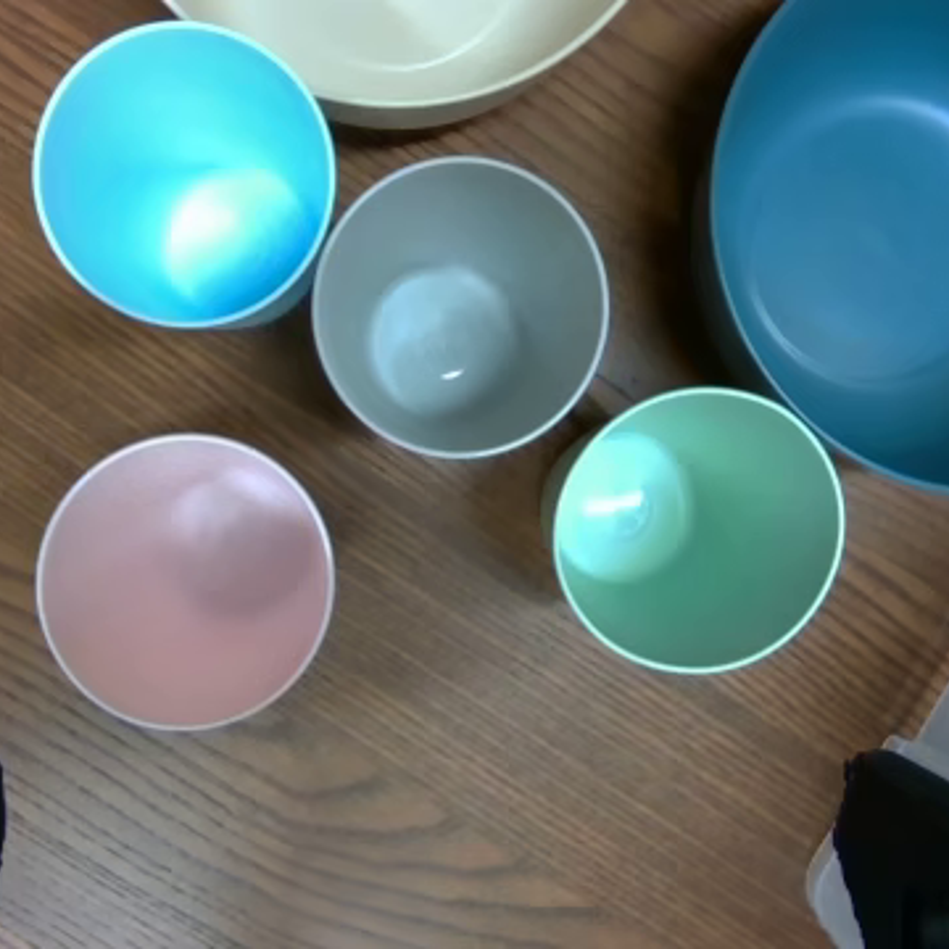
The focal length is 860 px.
If a cloth is pulled across the picture starting from the left edge, which gets covered first: the pink cup at 188,578 or the green cup at 691,504?
=> the pink cup
Put a dot at the midpoint of the green cup at 691,504 and the pink cup at 188,578: is the pink cup at 188,578 to the dot's right or left?
=> left
